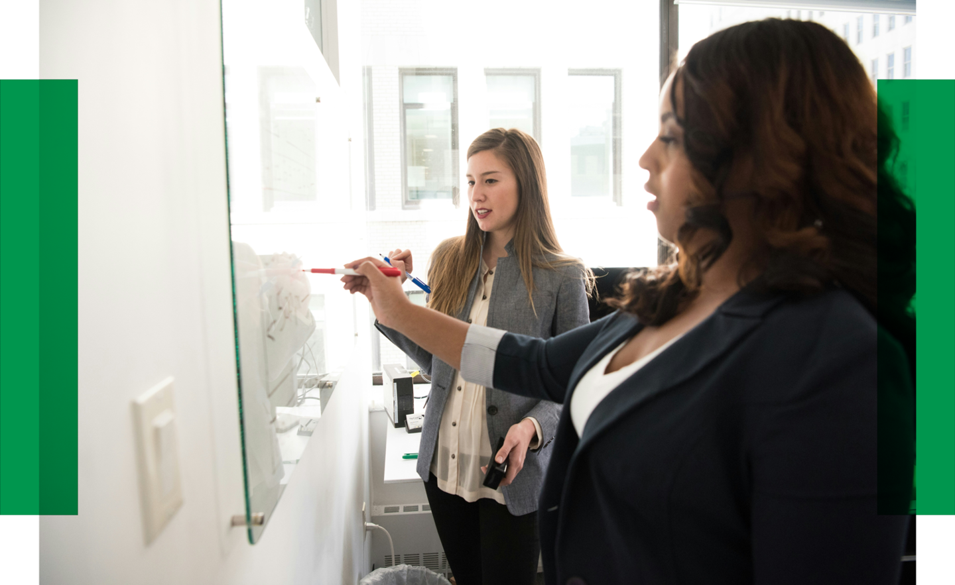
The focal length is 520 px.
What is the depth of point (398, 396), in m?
2.28
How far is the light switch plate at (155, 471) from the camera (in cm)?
48.8
